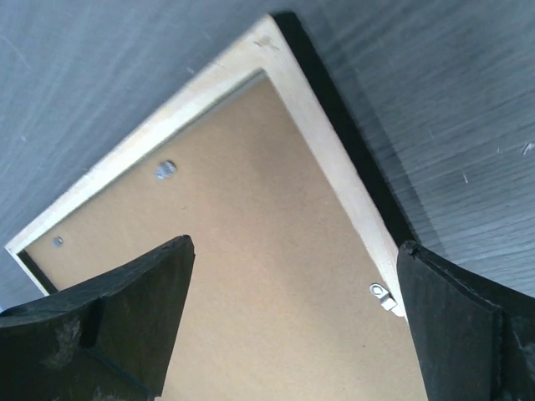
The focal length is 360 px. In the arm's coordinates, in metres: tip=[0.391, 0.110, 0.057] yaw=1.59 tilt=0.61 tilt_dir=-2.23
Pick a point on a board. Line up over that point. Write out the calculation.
Board: pixel (243, 209)
Where the gripper would land: (335, 203)
Error right in the picture ≈ -0.061 m
Error up in the picture ≈ -0.021 m
Picture right, in the arm's axes = (cos(yaw), sin(yaw)) = (cos(1.59), sin(1.59)) = (-0.019, 1.000)
Picture up, in the arm's axes = (-sin(yaw), cos(yaw)) = (-1.000, -0.019)
Move = error right × picture right + error up × picture up = -0.061 × (-0.019, 1.000) + (-0.021) × (-1.000, -0.019) = (0.022, -0.061) m
Target = tip + move = (0.391, 0.110) + (0.022, -0.061) = (0.413, 0.049) m
Length of the move = √(0.022² + (-0.061)²) = 0.065 m
Lined up to begin with (within 0.02 m)? 0.065 ≥ 0.02, so no
